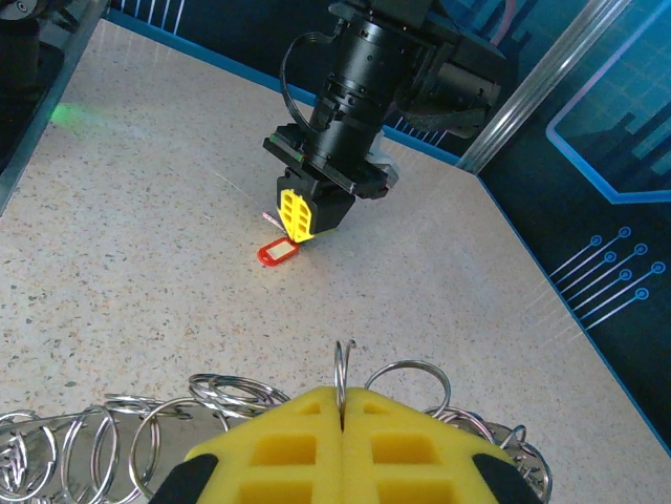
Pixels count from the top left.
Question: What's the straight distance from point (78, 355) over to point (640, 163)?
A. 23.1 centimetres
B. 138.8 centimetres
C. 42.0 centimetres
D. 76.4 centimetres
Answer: D

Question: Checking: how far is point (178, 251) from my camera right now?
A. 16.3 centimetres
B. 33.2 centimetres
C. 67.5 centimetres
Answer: B

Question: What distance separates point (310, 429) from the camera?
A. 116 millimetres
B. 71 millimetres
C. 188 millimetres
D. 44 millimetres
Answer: B

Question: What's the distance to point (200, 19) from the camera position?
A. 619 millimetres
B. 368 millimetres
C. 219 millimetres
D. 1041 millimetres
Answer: A

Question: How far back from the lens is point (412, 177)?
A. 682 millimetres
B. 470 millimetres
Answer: A

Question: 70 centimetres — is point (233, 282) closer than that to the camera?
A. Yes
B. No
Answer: A

